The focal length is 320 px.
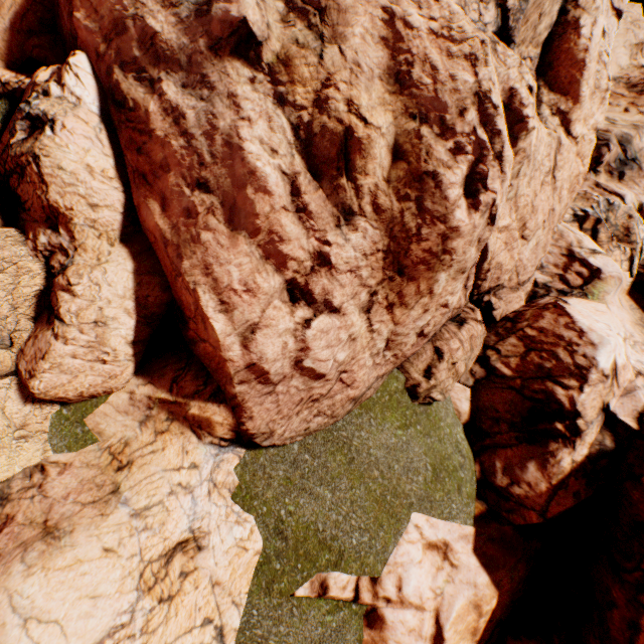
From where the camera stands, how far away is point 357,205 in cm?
494

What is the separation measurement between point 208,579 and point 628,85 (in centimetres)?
2343

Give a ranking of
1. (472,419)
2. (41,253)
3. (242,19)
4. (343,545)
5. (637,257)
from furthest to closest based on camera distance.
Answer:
(637,257) → (472,419) → (343,545) → (41,253) → (242,19)

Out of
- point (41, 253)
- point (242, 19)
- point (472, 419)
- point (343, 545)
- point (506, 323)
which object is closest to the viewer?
point (242, 19)

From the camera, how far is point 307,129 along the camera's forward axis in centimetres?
476

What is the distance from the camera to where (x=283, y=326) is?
5.08 metres

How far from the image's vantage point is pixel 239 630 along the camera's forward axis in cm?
564

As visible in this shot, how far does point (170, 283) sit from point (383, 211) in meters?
3.80

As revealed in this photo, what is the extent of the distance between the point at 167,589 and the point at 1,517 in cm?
260

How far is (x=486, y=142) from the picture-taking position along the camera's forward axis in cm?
477

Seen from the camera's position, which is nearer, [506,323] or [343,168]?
[343,168]

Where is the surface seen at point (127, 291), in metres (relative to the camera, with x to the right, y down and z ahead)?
(-3.27, -0.52, 5.41)

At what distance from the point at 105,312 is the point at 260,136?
3.69 metres

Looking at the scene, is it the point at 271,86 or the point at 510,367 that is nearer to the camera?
the point at 271,86

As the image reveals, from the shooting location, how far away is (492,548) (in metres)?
6.98

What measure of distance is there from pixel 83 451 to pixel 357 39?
7923 mm

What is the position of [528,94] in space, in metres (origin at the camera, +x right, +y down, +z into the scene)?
(4.06, -4.47, 6.32)

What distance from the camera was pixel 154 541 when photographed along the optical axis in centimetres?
484

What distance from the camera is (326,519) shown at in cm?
616

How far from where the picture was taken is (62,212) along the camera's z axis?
16.5 ft

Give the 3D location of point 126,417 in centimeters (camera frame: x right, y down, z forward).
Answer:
(-343, 167, 565)

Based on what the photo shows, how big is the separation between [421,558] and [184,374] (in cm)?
580
